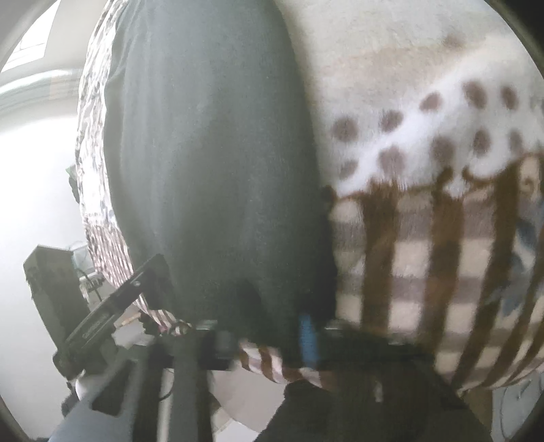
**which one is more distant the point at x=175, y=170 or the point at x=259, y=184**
the point at x=175, y=170

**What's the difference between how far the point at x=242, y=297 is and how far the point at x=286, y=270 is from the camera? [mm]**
23 mm

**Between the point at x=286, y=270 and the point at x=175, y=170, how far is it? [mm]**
80 mm

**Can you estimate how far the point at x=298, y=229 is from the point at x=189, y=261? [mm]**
74 mm

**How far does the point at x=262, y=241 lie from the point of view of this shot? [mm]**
84 mm

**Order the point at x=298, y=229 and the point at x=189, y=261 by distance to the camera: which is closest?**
the point at x=298, y=229

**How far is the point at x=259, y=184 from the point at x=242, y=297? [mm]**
61 mm

